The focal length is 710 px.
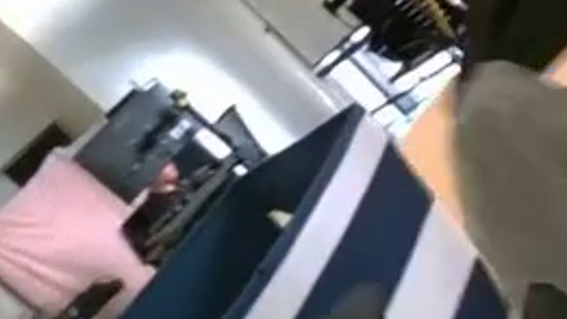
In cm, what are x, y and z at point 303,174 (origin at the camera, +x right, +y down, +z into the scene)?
(2.0, 1.4, 65.6)

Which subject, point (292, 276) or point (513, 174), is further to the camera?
point (292, 276)

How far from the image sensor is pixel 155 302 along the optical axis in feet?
2.220

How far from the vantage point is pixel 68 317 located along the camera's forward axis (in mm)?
3365

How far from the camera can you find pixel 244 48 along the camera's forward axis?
448.6 centimetres

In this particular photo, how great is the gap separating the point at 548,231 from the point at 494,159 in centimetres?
2.0

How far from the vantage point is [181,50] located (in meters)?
4.412

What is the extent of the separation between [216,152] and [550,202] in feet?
10.692

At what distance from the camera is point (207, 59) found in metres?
4.440

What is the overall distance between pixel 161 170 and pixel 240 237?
2674 millimetres

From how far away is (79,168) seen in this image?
3.446 metres

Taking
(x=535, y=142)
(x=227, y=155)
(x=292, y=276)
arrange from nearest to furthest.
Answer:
(x=535, y=142) < (x=292, y=276) < (x=227, y=155)

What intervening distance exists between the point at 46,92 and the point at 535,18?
436.5 cm

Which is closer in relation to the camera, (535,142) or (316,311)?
(535,142)

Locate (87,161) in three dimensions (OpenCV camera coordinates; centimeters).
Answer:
(-86.6, 1.4, 334.6)

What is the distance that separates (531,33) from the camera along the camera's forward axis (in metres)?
0.159

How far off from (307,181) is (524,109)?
0.508 metres

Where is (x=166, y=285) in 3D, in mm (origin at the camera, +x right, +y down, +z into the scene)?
(-108, 120, 685)

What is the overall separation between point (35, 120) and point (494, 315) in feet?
13.082

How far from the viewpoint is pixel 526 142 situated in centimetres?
15.0

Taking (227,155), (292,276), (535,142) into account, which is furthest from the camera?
(227,155)

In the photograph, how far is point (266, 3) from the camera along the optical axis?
420.9cm
